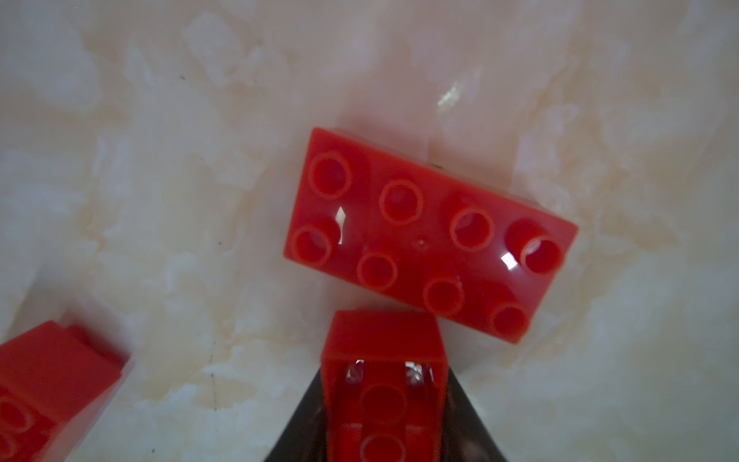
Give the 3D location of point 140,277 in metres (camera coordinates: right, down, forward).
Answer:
(-0.081, 0.015, 0.104)

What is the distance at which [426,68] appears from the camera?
0.236 feet

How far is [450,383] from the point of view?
0.075 meters

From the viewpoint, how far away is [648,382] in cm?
8.9

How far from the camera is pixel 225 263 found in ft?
0.321

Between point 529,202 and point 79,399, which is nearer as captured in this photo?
point 529,202

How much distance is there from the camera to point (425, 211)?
6.3 centimetres

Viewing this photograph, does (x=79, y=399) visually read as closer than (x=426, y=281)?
No

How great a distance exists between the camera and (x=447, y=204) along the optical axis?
0.203 ft

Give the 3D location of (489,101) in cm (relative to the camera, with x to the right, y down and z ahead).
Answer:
(3.2, -3.3, 7.2)

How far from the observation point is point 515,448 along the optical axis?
0.104 m

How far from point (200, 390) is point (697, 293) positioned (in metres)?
0.172

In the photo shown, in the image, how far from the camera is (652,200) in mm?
74

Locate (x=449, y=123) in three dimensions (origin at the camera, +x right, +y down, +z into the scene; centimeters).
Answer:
(2.2, -2.8, 7.5)

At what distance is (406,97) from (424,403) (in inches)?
3.00

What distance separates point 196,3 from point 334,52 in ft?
0.131

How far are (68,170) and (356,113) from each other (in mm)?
98

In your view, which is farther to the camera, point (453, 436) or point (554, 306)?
point (554, 306)

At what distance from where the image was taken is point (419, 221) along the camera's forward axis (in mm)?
64

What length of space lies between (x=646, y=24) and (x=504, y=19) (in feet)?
0.111
